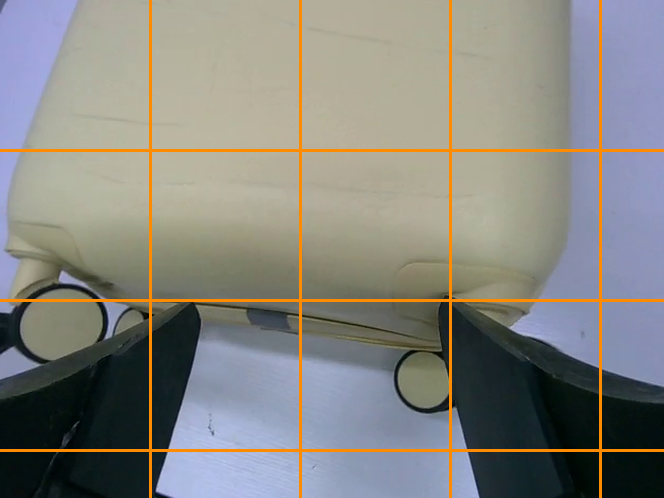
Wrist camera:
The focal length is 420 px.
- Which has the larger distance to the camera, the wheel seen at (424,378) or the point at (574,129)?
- The point at (574,129).
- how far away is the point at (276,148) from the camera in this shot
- About 21.6 centimeters.
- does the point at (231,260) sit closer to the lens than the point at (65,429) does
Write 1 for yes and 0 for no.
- 0
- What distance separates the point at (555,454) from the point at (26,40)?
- About 85.1 centimeters.
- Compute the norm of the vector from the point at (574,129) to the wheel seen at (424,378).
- About 32.3 centimeters.
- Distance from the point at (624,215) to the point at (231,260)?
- About 39.5 centimeters.
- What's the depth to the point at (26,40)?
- About 65.1 centimeters.
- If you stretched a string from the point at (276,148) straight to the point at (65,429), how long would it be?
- About 16.5 centimeters.
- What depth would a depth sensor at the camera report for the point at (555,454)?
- About 7.2 centimeters.
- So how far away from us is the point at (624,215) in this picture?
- About 41.2 centimeters.
